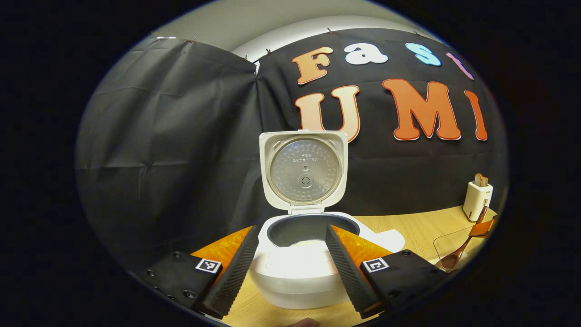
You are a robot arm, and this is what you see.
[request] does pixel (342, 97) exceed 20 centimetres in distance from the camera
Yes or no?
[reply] Yes.
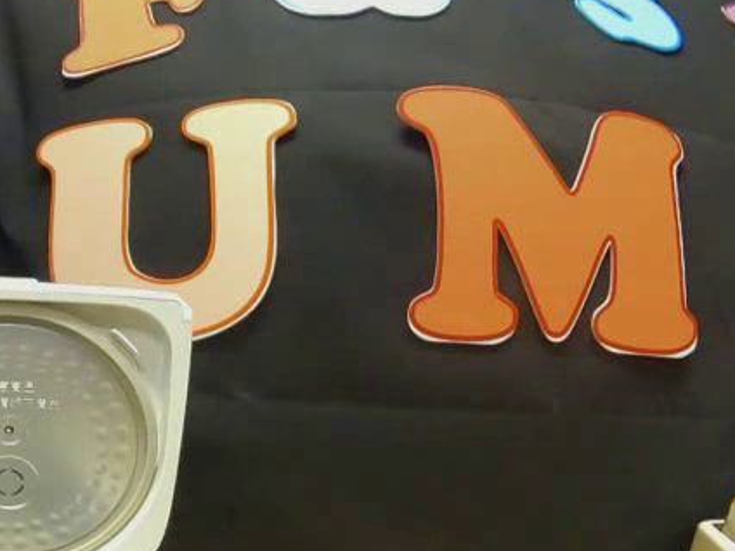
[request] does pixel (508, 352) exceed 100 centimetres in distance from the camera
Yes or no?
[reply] No.
